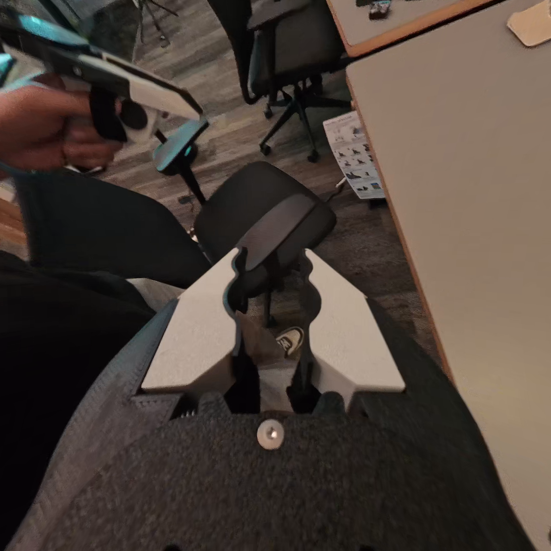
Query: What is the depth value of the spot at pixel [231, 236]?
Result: 905 millimeters.
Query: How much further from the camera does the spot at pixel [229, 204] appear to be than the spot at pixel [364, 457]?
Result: 917 millimeters.
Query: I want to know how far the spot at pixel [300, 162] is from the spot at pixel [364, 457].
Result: 1691 millimeters.
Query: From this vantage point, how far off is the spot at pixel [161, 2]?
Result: 3221 millimeters.
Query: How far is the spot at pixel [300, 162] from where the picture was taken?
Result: 1536 millimeters.
